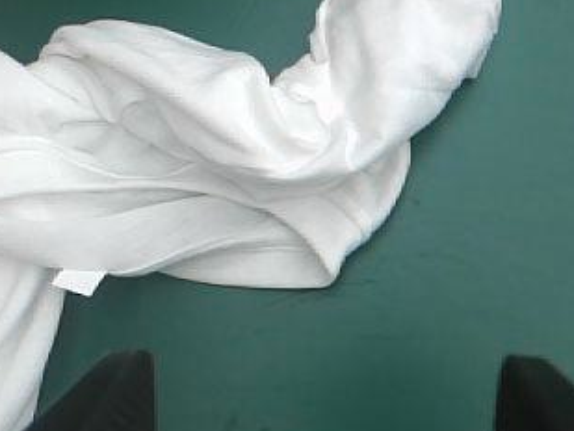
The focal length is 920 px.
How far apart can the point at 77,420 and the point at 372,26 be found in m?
0.273

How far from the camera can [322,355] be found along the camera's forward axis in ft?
1.186

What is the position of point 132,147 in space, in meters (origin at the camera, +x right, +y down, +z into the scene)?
(-0.063, -0.028, 0.376)

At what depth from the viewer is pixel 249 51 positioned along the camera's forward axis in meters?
0.385

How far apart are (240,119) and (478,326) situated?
122 mm

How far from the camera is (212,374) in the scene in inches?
14.37

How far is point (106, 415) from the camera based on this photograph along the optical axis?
3.95 inches

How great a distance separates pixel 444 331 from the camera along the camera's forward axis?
0.358 metres

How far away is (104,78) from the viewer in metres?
0.375

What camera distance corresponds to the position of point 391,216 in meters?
0.366

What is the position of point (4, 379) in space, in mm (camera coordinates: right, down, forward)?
(-111, 64, 368)

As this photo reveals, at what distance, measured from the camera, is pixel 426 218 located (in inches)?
14.38

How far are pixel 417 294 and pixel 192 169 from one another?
0.335 ft

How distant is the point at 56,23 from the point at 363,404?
206 millimetres

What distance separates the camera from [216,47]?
38.7 centimetres

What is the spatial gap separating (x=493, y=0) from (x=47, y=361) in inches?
9.02

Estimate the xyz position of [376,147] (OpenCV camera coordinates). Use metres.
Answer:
(0.033, -0.025, 0.333)

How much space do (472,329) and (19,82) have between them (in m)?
0.210
